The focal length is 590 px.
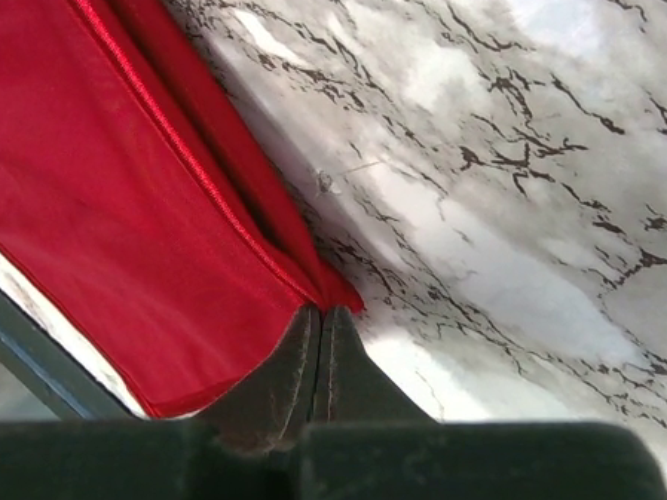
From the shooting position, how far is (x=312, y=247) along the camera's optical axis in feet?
0.523

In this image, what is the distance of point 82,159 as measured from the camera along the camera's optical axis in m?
0.207

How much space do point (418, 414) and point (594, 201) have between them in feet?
0.200

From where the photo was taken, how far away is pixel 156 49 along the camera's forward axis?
14.1 cm

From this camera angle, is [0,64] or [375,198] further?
[0,64]

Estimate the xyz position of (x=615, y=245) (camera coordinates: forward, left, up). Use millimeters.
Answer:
(117, -58, 1)

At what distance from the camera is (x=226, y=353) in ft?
0.740

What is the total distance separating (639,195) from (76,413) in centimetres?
42.8

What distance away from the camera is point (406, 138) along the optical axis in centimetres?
13.1

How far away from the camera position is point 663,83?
0.311 ft

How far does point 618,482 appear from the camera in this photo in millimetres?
31

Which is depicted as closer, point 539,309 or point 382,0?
point 382,0

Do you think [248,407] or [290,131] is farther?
[290,131]

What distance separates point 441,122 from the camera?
12.3cm

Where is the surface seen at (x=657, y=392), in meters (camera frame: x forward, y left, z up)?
(0.132, -0.075, -0.033)

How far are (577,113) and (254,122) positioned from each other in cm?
8.3

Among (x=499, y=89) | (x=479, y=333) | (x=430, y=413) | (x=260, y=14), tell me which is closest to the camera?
(x=499, y=89)

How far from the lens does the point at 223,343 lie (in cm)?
22.2

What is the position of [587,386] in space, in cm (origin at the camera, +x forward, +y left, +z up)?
(14.3, -6.3, -3.4)

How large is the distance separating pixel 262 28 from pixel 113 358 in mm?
222

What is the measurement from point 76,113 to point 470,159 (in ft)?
0.443

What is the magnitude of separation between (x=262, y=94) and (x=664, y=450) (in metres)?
0.134

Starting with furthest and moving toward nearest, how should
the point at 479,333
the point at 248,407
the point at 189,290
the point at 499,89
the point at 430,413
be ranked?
the point at 189,290, the point at 430,413, the point at 479,333, the point at 499,89, the point at 248,407
